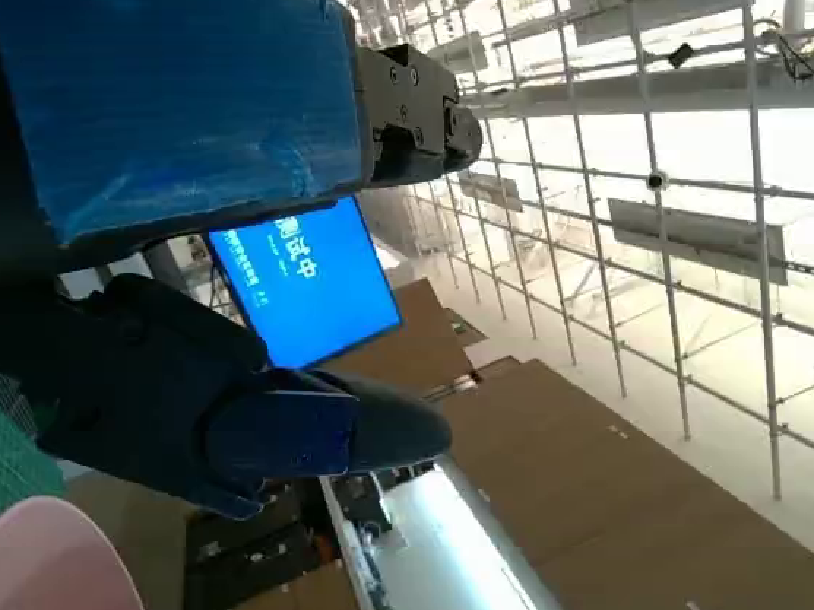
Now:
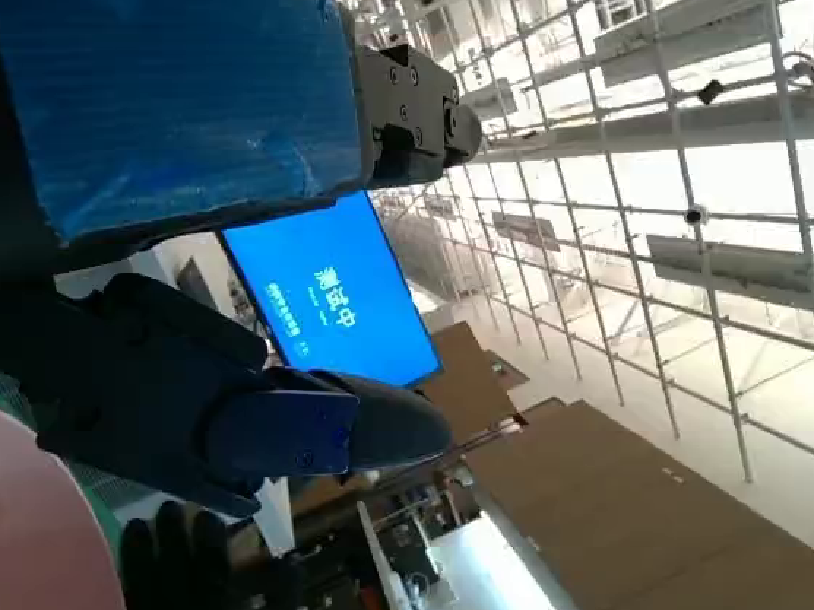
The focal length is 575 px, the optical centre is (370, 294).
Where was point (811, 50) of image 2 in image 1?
[781, 18]
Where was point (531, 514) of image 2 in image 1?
[482, 467]
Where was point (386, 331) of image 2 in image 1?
[347, 284]
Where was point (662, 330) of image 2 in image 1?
[617, 293]
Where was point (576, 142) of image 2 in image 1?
[545, 101]
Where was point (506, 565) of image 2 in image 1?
[456, 515]
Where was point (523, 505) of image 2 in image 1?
[476, 459]
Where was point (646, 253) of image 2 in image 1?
[607, 216]
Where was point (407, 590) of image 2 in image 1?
[359, 538]
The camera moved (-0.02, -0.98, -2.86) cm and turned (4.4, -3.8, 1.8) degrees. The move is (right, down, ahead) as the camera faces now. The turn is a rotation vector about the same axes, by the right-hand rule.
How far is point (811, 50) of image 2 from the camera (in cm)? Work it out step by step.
In image 1: (781, 18)
Lens distortion: small
Without the rotation = (781, 18) rotated by (-4.4, 3.8, -1.8) degrees = (817, 45)
Shift in x = 817 - 811 = 6 px, too small to triangulate
Estimated depth ≈ 211.7 cm
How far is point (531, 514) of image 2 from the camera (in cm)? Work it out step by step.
In image 1: (482, 467)
Lens distortion: small
Without the rotation = (482, 467) rotated by (-4.4, 3.8, -1.8) degrees = (532, 515)
Shift in x = 532 - 531 = 1 px, too small to triangulate
Estimated depth ≈ 291.5 cm
